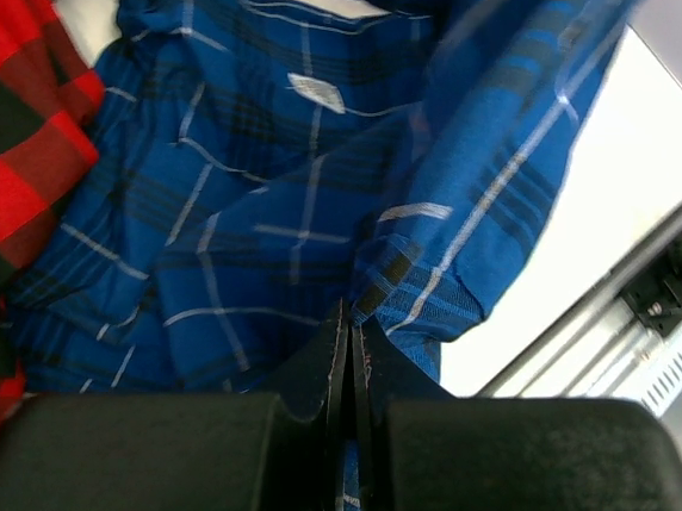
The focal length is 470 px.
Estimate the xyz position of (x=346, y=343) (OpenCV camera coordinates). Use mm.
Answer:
(1, 20, 106)

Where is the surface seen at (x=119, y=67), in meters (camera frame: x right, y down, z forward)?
(-0.196, -0.167, 0.415)

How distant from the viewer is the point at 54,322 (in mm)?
346

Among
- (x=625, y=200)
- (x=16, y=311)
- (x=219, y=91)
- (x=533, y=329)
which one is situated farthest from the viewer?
(x=625, y=200)

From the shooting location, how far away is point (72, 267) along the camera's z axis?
35.9 centimetres

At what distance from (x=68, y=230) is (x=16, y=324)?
7.7cm

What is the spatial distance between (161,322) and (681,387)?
1.700 feet

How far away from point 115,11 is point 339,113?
0.233m

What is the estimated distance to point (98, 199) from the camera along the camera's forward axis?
368mm

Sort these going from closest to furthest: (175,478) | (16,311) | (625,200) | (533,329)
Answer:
(175,478), (16,311), (533,329), (625,200)

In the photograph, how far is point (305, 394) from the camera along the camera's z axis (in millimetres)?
76

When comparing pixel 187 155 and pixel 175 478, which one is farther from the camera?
pixel 187 155

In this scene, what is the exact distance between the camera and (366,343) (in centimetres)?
10.4

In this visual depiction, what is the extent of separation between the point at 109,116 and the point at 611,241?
52.5 centimetres

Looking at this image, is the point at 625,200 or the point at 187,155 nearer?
the point at 187,155

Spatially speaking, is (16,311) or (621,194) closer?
(16,311)

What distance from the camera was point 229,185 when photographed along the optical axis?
39.1 cm

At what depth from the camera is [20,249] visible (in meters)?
0.312

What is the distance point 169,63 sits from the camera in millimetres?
403

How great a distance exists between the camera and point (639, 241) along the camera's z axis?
52.3 cm

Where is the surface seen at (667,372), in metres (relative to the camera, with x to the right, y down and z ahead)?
(0.346, 0.124, 0.476)

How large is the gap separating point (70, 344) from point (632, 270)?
1.808 feet

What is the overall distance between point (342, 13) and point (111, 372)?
0.383 m
